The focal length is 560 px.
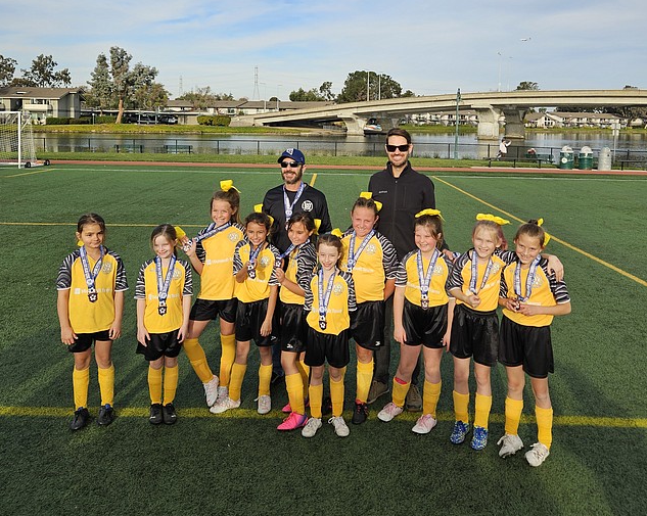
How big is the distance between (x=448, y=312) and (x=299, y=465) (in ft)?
4.68

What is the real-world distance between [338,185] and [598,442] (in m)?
16.0

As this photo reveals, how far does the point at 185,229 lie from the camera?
11476mm

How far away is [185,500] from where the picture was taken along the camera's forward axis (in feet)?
10.4

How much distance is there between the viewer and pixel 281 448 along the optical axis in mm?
3752

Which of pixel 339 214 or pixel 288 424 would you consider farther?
pixel 339 214

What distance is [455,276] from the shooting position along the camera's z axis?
145 inches

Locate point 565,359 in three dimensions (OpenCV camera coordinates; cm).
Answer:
(228, 95, 524)

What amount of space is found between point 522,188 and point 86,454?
1854 centimetres

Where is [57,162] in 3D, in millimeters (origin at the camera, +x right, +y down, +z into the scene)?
(-12389, -4433, 25971)

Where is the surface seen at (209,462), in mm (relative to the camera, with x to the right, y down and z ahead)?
(-729, 1301, 3555)

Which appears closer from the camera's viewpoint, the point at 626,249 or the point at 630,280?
the point at 630,280

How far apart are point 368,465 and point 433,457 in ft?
1.47

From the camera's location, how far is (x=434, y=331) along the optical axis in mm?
3891

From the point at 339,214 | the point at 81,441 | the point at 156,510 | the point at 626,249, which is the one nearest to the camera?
the point at 156,510

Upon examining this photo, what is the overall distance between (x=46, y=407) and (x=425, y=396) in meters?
2.83

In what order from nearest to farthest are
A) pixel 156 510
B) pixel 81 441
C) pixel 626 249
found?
1. pixel 156 510
2. pixel 81 441
3. pixel 626 249

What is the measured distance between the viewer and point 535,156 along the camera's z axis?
102 ft

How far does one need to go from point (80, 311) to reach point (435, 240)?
251cm

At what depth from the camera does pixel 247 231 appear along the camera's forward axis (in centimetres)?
395

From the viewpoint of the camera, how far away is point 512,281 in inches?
141

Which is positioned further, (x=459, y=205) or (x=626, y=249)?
(x=459, y=205)

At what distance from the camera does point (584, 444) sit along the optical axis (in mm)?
3826
